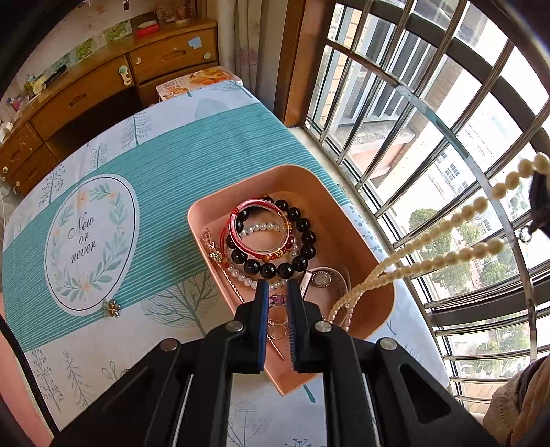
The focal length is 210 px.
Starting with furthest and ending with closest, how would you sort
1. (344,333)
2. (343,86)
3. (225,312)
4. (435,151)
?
1. (343,86)
2. (435,151)
3. (225,312)
4. (344,333)

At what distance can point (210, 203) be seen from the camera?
7.52 inches

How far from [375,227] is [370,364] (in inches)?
25.71

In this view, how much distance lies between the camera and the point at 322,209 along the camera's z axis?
212 millimetres

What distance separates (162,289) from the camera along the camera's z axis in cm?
18.9

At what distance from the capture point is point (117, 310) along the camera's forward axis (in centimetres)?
17.2

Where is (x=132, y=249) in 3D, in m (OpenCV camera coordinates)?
(-0.160, 0.018, 0.201)

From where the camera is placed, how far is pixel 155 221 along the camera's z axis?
21.7 cm

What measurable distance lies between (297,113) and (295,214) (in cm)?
69.2

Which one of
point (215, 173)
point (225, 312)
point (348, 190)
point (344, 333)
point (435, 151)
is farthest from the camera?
point (348, 190)

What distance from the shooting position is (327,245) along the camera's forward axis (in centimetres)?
21.8

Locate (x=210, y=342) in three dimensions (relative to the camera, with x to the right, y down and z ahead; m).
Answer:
(-0.023, 0.039, 0.067)

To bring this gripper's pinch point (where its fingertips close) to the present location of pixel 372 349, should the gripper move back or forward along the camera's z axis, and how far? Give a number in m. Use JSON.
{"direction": "back", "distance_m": 0.062}

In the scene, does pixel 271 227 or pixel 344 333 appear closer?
pixel 344 333

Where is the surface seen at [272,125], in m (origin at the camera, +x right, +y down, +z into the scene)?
(-0.001, -0.163, 0.291)

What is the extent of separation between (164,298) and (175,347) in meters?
0.14

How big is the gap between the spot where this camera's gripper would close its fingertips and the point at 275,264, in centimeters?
6.5

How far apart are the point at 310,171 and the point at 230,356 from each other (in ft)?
0.59

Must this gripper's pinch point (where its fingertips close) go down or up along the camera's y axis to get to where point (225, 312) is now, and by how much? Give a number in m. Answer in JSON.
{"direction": "down", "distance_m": 0.041}

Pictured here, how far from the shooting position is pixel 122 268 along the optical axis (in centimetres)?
19.2

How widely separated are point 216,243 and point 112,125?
2.896 feet

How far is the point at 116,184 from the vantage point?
232 mm

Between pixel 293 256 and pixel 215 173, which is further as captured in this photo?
pixel 215 173

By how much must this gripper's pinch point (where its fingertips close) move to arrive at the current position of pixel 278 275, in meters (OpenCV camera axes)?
(0.005, 0.004, 0.060)

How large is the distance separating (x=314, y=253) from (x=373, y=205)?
1.811ft

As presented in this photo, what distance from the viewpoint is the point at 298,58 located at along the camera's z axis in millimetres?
498

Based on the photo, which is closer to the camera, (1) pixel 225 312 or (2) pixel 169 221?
(1) pixel 225 312
